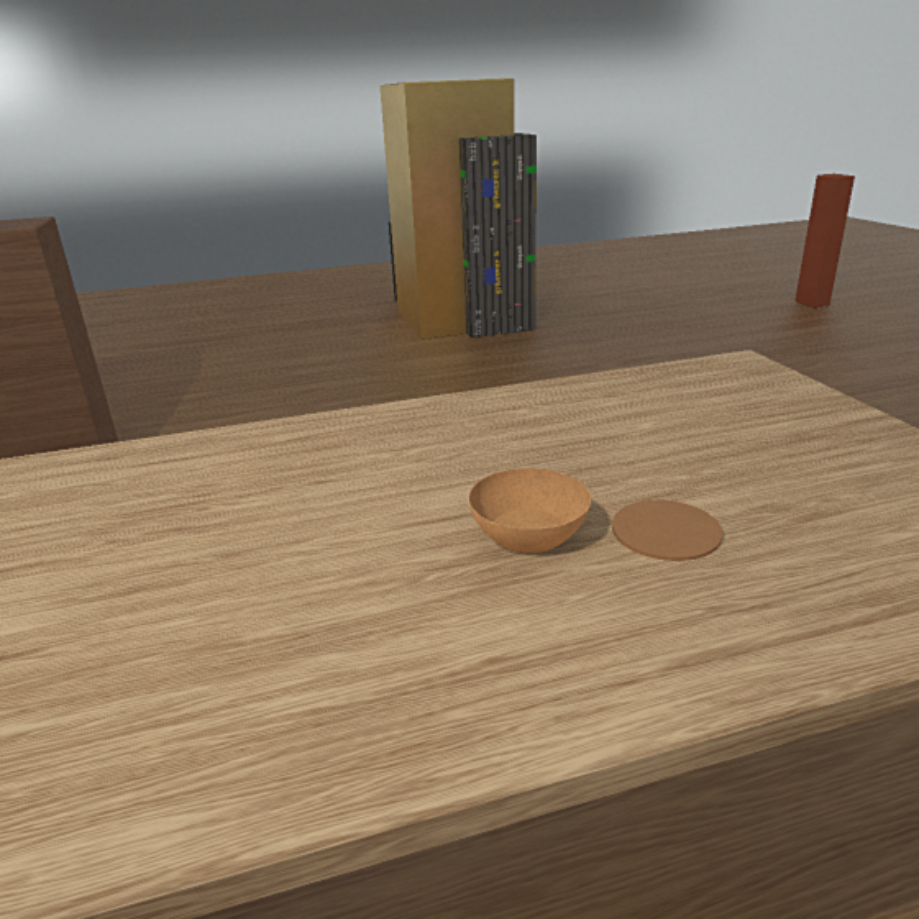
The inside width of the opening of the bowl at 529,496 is 11.2 centimeters.
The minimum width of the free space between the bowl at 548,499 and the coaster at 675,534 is 3.3 centimeters.
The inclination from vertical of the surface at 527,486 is 28 deg.
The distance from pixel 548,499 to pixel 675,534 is 12.5 centimeters.
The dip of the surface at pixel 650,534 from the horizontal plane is 0 deg.
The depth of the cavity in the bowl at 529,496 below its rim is 3.6 centimeters.
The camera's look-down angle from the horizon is 27 deg.
